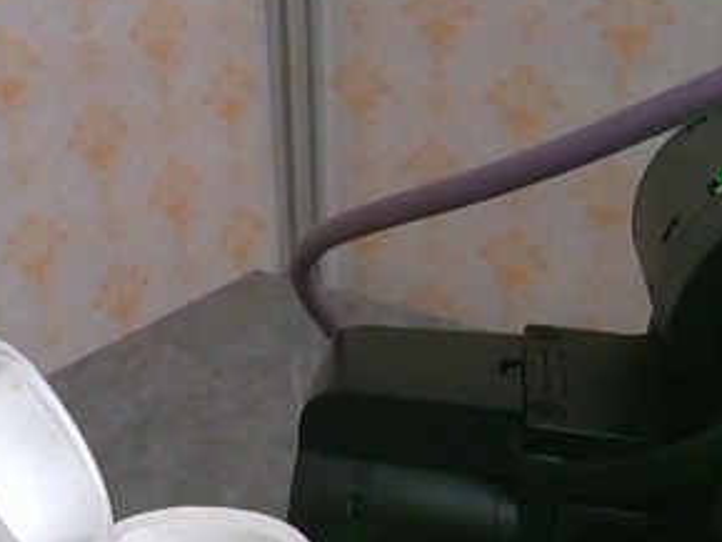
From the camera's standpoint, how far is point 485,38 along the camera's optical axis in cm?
76.0

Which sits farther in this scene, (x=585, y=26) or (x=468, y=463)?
(x=585, y=26)

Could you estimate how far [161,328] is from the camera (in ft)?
2.54

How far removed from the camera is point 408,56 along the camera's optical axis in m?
0.80

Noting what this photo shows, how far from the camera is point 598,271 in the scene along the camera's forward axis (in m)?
0.77

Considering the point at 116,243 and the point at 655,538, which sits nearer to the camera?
the point at 655,538

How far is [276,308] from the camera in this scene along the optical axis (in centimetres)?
80.7

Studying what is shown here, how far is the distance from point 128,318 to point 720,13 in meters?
0.46

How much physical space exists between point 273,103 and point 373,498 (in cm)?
66.2

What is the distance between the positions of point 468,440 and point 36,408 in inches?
5.86

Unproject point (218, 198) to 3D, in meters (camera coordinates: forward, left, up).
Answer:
(0.825, 0.120, 0.060)

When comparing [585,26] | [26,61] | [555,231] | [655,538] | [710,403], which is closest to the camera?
[710,403]

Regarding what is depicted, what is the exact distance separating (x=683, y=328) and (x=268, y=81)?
2.266 ft

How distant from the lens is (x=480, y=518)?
0.22 m

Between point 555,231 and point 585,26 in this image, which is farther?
point 555,231

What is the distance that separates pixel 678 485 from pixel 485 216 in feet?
2.01

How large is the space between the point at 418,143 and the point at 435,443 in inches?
24.18

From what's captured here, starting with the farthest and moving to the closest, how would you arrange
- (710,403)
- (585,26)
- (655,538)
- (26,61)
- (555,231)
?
1. (555,231)
2. (585,26)
3. (26,61)
4. (655,538)
5. (710,403)

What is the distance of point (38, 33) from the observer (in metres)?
0.65

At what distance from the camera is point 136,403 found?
0.66 metres

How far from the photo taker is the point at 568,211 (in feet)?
2.52

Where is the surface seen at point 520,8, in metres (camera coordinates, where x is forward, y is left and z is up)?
(0.738, -0.108, 0.182)

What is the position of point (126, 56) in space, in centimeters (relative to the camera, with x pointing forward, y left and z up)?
(71.3, 17.1, 15.6)
